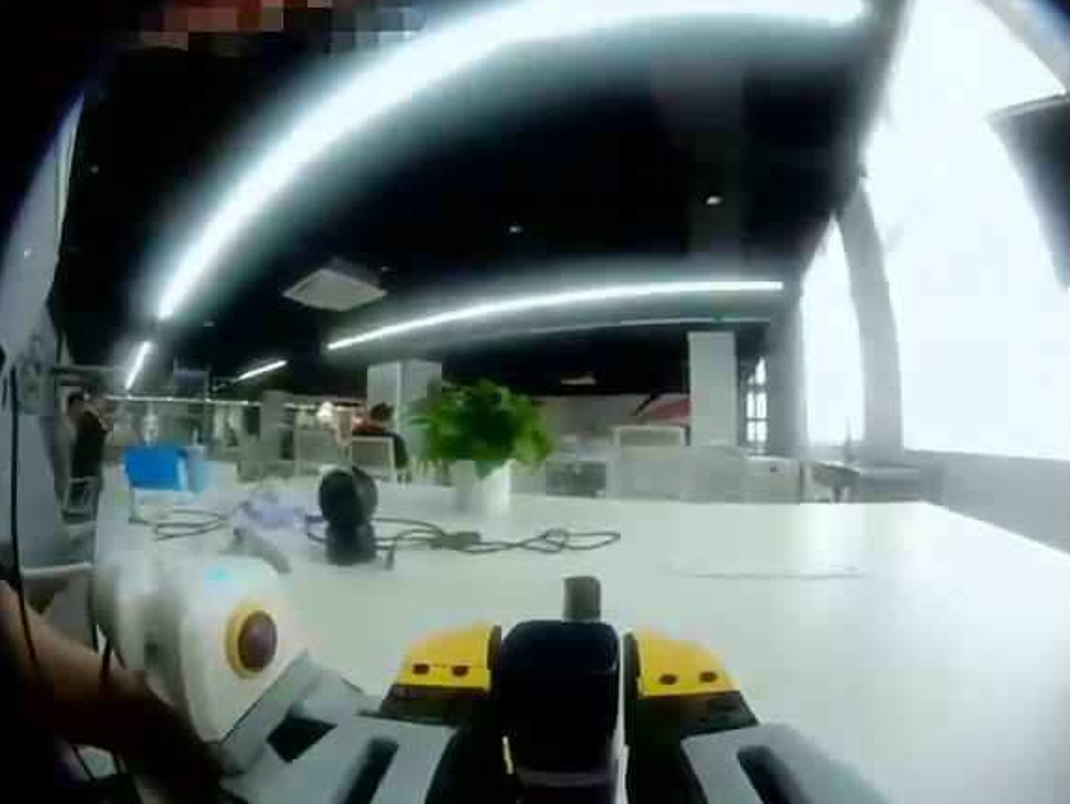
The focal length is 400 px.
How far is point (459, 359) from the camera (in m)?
5.081
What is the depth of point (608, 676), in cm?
7.9
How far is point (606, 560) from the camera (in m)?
0.587
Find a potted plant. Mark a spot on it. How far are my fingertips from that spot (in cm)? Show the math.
Where the fingertips would meet: at (612, 605), depth ≈ 12.8 cm
Potted plant: at (480, 429), depth ≈ 85.0 cm
Forward = object depth - fingertip depth = 85.0 - 12.8 = 72.2 cm
Right of the fingertips ≈ -23.1 cm
Down from the fingertips ≈ -8.7 cm
Total distance = √(forward² + right² + down²) = √(72.2² + (-23.1)² + (-8.7)²) = 76.3 cm
